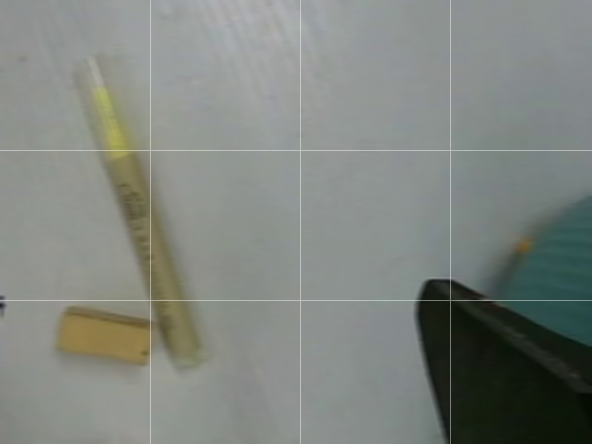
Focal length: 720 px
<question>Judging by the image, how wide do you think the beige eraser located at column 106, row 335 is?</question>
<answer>1.5cm</answer>
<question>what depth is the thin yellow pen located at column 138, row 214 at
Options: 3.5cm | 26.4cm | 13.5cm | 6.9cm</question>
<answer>26.4cm</answer>
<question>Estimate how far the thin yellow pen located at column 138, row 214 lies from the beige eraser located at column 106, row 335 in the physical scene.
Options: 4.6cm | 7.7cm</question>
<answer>4.6cm</answer>
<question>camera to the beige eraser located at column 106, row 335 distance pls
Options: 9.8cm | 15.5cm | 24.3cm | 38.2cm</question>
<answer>24.3cm</answer>
